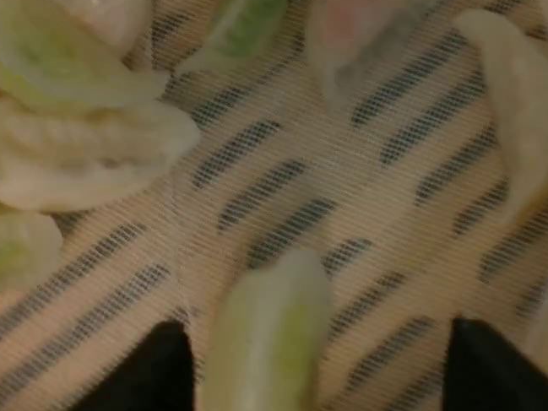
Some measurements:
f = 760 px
Roughly how far is point [210, 0] from point [409, 342] in the actual scene? I need it in centimeters. Leave out the unit. 11.5
Is point [420, 60] less than 10 cm away from where the picture was taken? Yes or no? No
please estimate depth for point [210, 0]
I need it in centimeters. Leave out the unit. 22.5
Find the real distance, not the image one, between point [490, 147] and point [491, 201]. I need it in centimeters. Leave out the unit. 1.6
Tell me the distance from the viewpoint to point [100, 398]. I need it in centimeters. Leave out the unit. 9.2
I'm checking: point [409, 342] further than 40 cm from the camera? Yes or no? No
